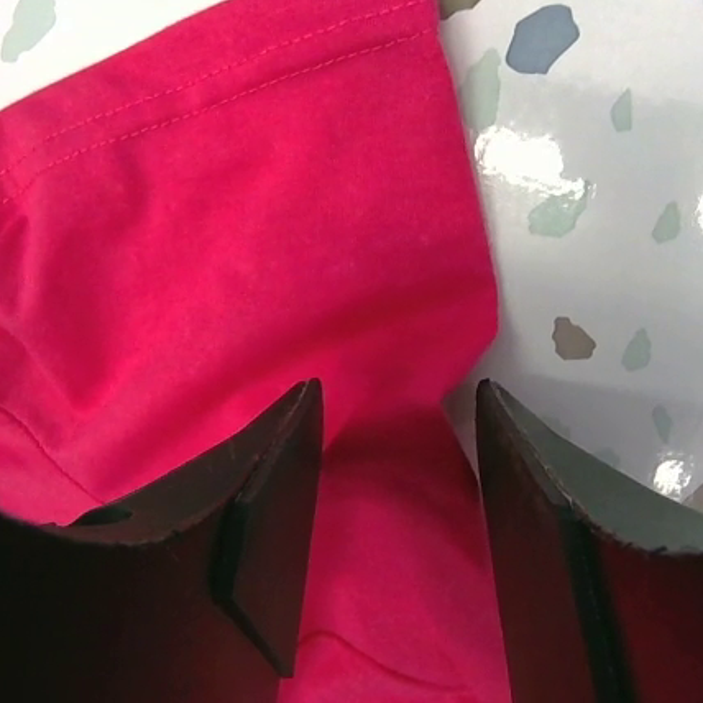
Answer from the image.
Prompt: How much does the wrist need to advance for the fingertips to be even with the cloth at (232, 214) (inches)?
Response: 1.7 inches

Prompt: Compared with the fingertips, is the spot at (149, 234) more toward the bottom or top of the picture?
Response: Top

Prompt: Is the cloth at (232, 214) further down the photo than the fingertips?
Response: No

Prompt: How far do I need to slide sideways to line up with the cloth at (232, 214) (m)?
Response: Left: 0.042 meters

